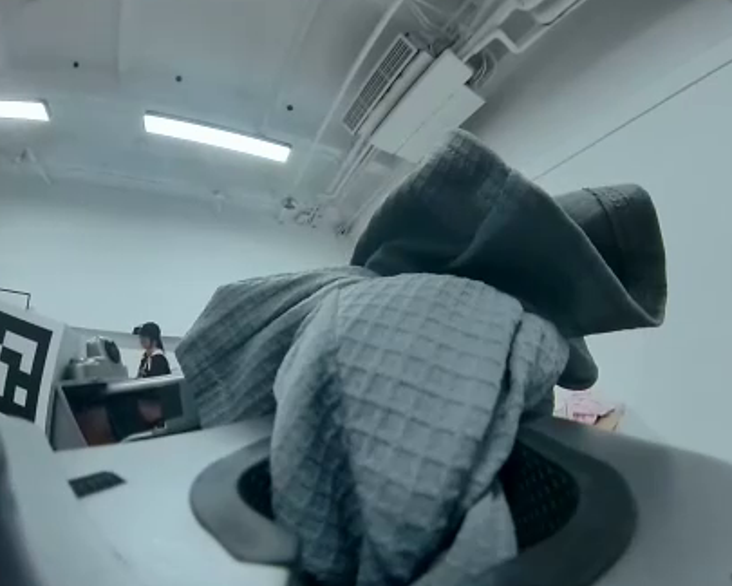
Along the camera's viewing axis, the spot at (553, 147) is 1.373 metres out.
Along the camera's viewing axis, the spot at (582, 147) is 1.197 metres out.
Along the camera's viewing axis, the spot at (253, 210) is 3.563 metres out.
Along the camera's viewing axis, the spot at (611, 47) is 0.892 metres out.
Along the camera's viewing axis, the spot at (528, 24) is 1.168 metres out.
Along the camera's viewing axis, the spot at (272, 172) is 3.057 metres out.
